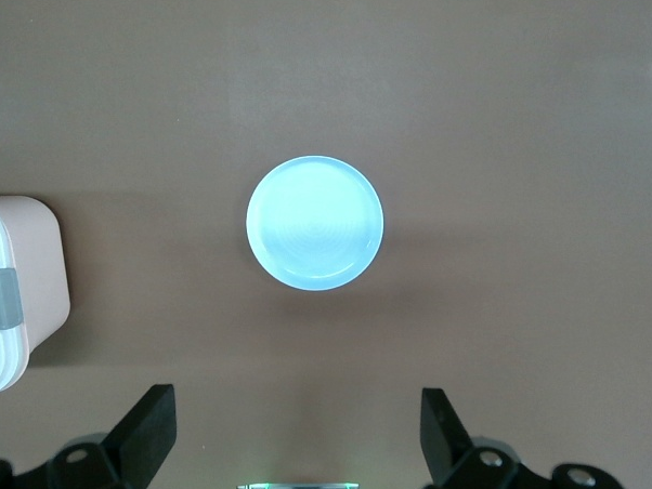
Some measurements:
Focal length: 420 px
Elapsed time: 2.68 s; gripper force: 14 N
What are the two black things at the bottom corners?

The gripper's fingers

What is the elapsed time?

The elapsed time is 2.68 s.

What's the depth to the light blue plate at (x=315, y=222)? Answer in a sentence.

The photo places the light blue plate at (x=315, y=222) at a depth of 57.9 centimeters.

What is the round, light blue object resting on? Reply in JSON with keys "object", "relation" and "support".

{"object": "round light blue object", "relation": "on", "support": "flat grey-brown surface"}

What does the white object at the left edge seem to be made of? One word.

Plastic

